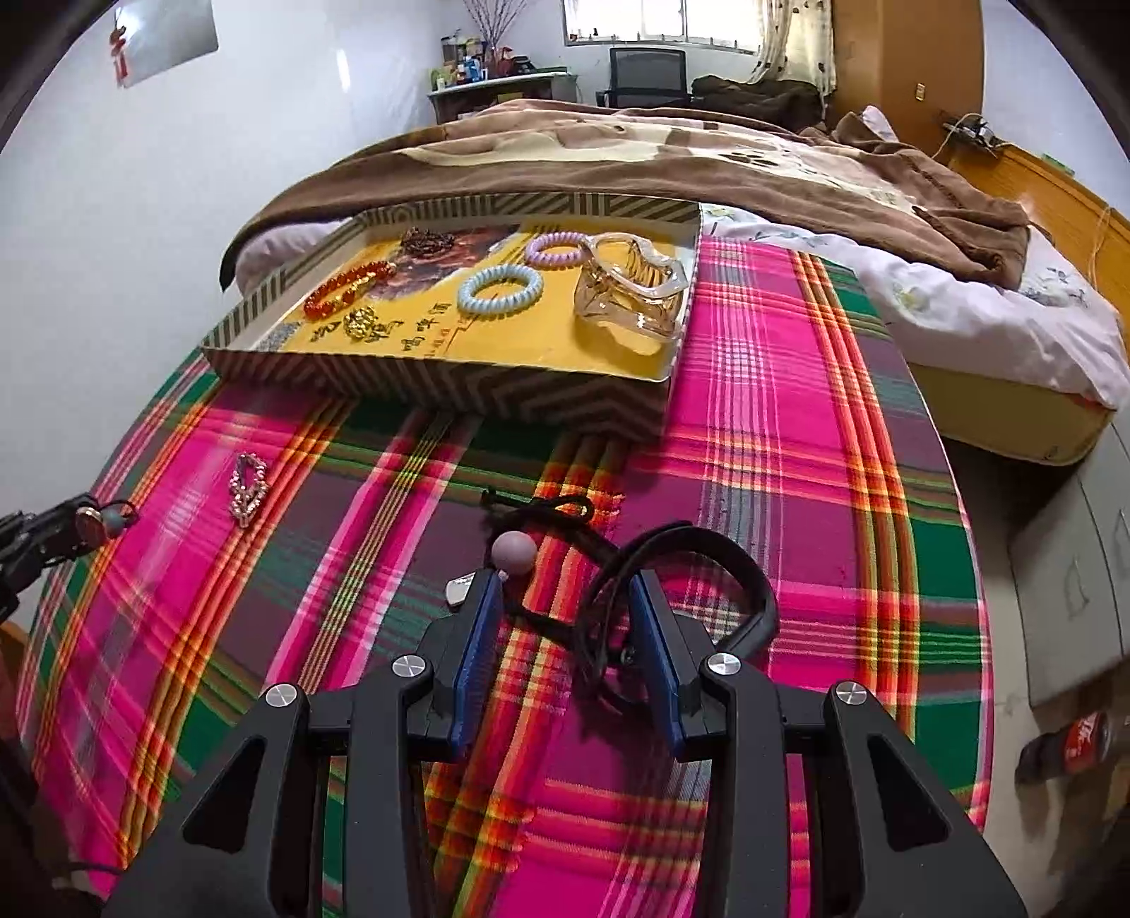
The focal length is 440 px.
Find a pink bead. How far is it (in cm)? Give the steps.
Pixel: (512, 553)
Edge pixels: (491, 548), (535, 557)
Size in the image = sqrt((535 - 491)^2 + (557 - 548)^2) = 45 px
Physical size ≈ 1.5 cm
Depth = focal length * physical size / size in the image = 440 * 1.5 / 45 = 14.7 cm
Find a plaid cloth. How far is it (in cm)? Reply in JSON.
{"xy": [802, 444], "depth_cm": 16.9}
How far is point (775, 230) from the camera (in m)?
0.424
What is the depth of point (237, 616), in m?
0.140
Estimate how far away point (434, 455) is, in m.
0.184
